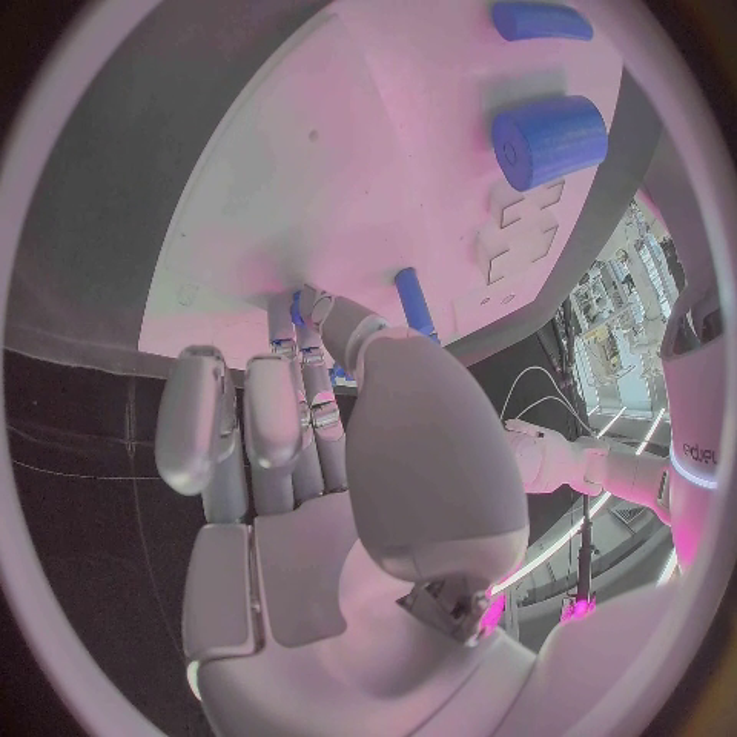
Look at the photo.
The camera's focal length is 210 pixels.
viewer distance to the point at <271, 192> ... 77 mm
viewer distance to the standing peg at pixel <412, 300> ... 132 mm
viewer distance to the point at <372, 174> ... 83 mm
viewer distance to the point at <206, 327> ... 140 mm
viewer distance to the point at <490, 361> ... 672 mm
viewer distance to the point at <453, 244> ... 140 mm
